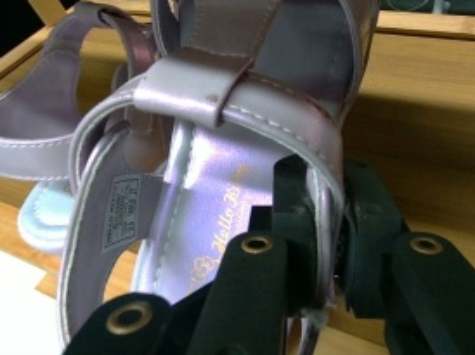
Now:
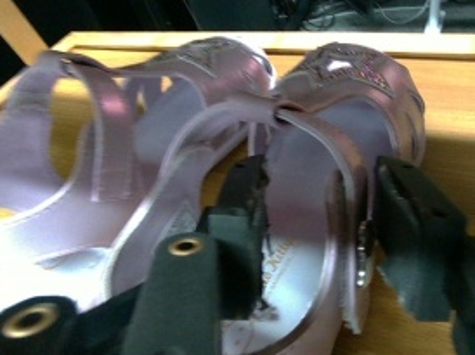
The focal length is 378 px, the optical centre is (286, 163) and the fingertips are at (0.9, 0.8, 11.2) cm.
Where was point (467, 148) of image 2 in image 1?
[446, 113]
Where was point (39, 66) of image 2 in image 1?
[75, 15]
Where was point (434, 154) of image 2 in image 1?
[415, 117]
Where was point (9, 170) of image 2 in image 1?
[44, 109]
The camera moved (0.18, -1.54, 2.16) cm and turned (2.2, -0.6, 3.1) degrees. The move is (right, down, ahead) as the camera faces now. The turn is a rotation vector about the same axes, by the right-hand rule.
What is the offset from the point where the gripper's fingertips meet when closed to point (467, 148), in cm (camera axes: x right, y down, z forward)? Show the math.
Same point in image 1: (446, 113)
Lens distortion: small
Corrected for the turn = (446, 113) rotated by (-2.2, 0.6, -3.1) degrees = (447, 119)
Disparity in y = 119 − 148 = -29 px
Pixels from centre = 119 − 163 = -44 px
Depth = (focal length × move down − pixels from centre × move ahead) ÷ disparity = (378 × (-1.54) − (-44) × 2.16) ÷ (-29) = (-582.12 − (-95.04)) ÷ (-29) = -487.08 ÷ (-29) = 16.8 cm
Right of the camera = (x − centre x) × depth ÷ focal length = (467 − 286) × 16.8 ÷ 378 = 8.0 cm
Down from the camera = (y − centre y) × depth ÷ focal length = (148 − 163) × 16.8 ÷ 378 = -0.7 cm
Offset = (right, down, depth) − fingertips = (8.0, -0.7, 16.8) − (0.9, 0.8, 11.2) = (7.1, -1.5, 5.6) cm
Between the fingers? no
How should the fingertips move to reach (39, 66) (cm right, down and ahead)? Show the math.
Same point in image 1: (75, 15)
Lens distortion: small
Corrected for the turn = (75, 15) rotated by (-2.2, 0.6, -3.1) degrees = (76, 44)
Disparity in x = 76 − 39 = 37 px
Pixels from centre = 76 − 286 = -210 px
Depth = (focal length × move right − pixels from centre × move ahead) ÷ disparity = (378 × 0.18 − (-210) × 2.16) ÷ 37 = (68.04 − (-453.6)) ÷ 37 = 521.64 ÷ 37 = 14.1 cm
Right of the camera = (x − centre x) × depth ÷ focal length = (39 − 286) × 14.1 ÷ 378 = -9.2 cm
Down from the camera = (y − centre y) × depth ÷ focal length = (66 − 163) × 14.1 ÷ 378 = -3.6 cm
Offset = (right, down, depth) − fingertips = (-9.2, -3.6, 14.1) − (0.9, 0.8, 11.2) = (-10.1, -4.4, 2.9) cm
Between the fingers? no
